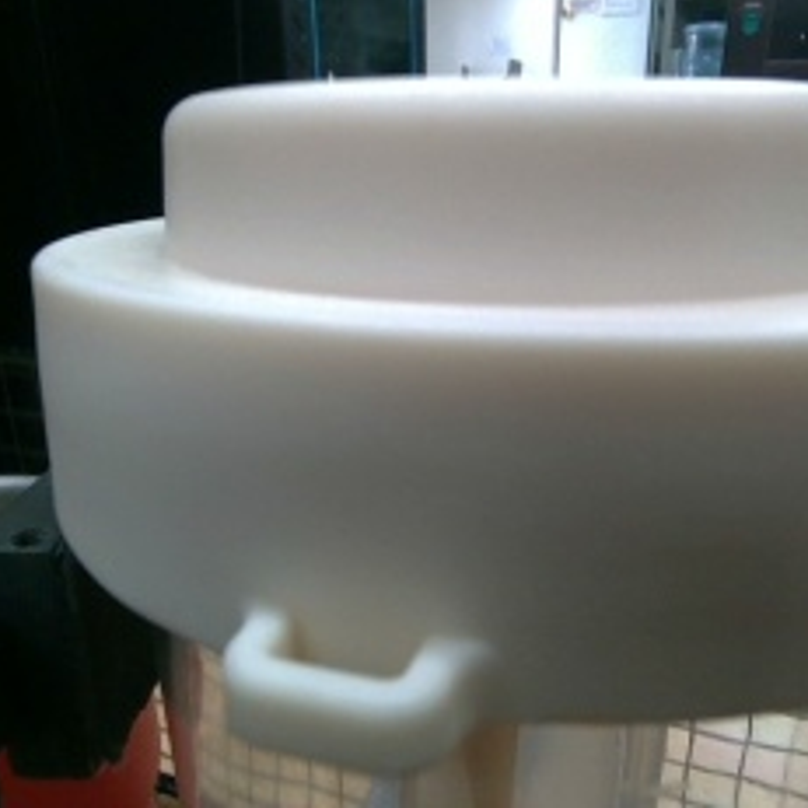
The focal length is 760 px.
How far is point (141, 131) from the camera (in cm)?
117.4
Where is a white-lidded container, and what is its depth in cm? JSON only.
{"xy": [557, 442], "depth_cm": 4.4}
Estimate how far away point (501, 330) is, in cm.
4.4
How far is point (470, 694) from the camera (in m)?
0.050
